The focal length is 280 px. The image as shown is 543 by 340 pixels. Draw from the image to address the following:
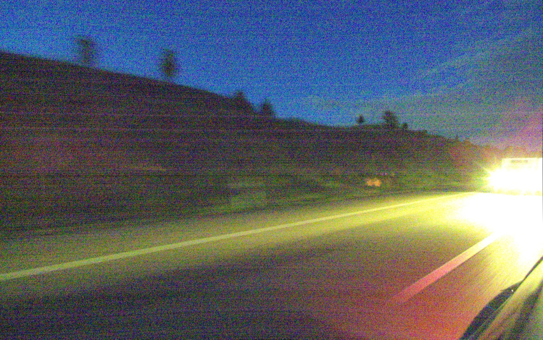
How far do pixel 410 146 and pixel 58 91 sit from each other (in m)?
42.4

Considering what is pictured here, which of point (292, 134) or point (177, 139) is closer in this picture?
point (177, 139)

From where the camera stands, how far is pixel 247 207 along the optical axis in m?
11.0

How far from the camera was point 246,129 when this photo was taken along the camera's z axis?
914 inches

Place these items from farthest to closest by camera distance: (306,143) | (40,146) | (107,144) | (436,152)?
1. (436,152)
2. (306,143)
3. (107,144)
4. (40,146)

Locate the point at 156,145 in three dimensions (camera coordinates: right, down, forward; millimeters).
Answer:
(-6188, -1117, 15552)

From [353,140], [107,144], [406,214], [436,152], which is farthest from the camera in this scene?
[436,152]

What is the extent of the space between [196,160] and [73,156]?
5726mm

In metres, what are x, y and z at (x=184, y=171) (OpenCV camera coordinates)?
(-4.29, 0.25, 14.50)

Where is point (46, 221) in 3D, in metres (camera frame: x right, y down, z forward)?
(-6.25, 1.47, 7.93)

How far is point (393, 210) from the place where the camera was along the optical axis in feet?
33.0

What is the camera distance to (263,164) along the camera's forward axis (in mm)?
18570

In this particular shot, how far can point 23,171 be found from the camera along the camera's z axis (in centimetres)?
1060

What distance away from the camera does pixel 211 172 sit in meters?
15.3

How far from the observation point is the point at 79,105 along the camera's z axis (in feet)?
54.0

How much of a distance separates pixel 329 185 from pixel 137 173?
11.7m

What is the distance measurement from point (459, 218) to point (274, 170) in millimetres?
11219

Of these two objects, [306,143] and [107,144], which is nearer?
[107,144]

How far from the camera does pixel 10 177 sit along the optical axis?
32.6 feet

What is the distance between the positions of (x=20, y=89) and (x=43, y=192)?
856cm

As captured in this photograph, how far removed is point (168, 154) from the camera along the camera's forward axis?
15.2 metres

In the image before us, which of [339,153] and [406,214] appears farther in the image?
[339,153]

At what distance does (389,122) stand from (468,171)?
14530 mm
